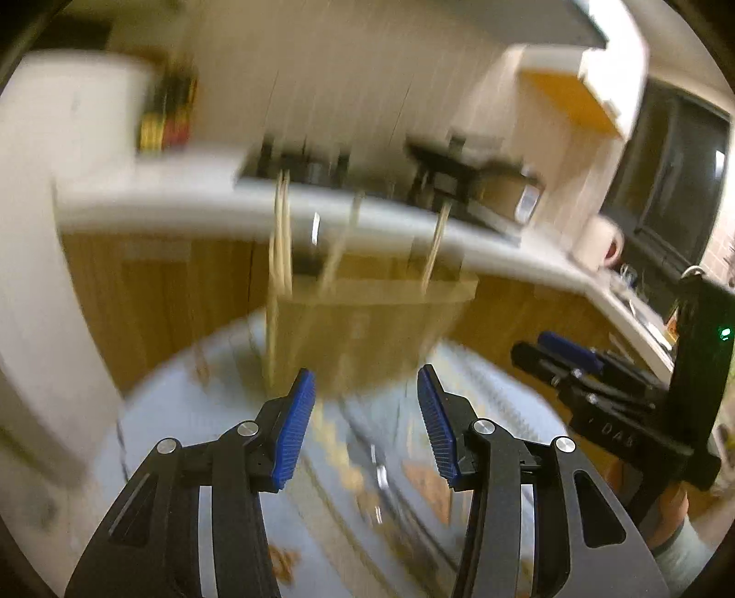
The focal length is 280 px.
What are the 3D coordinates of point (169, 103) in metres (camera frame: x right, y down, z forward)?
(-0.508, -0.518, 0.447)

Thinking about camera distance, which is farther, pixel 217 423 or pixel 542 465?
pixel 217 423

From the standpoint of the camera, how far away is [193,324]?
472 millimetres

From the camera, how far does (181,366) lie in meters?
0.256

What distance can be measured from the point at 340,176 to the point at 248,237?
0.361 meters

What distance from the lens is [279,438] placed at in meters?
0.073

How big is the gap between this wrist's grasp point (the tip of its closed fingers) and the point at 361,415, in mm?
177

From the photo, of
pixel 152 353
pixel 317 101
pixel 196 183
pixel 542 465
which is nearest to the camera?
pixel 542 465

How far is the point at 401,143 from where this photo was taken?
3.002 feet

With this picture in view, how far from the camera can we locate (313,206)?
426 millimetres

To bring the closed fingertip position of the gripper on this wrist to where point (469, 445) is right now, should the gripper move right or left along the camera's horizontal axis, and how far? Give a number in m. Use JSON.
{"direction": "right", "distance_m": 0.029}

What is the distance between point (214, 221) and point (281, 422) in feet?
1.253

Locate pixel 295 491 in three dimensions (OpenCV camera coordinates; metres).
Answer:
(-0.063, 0.161, 0.203)

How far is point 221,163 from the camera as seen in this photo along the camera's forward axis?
54.3 centimetres

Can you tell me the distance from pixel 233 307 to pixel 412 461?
0.400 metres

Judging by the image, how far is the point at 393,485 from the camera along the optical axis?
0.231m

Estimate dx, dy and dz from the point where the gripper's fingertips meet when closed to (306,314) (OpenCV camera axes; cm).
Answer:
(-4.3, -2.9, 6.5)

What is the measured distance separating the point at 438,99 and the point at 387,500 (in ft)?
3.781

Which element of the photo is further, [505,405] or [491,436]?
[505,405]

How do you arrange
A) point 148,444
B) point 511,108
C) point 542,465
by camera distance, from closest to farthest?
point 542,465, point 148,444, point 511,108

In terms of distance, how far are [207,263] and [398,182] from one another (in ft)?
2.142

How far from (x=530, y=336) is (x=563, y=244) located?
0.656 meters

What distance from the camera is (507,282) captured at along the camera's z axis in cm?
67.1

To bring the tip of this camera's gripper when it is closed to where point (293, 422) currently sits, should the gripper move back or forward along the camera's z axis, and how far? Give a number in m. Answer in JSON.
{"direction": "back", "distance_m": 0.047}

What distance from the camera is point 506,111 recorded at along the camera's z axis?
0.896 m

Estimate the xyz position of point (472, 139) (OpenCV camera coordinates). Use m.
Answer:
(0.324, -0.515, 0.723)

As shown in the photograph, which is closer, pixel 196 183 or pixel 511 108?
pixel 196 183
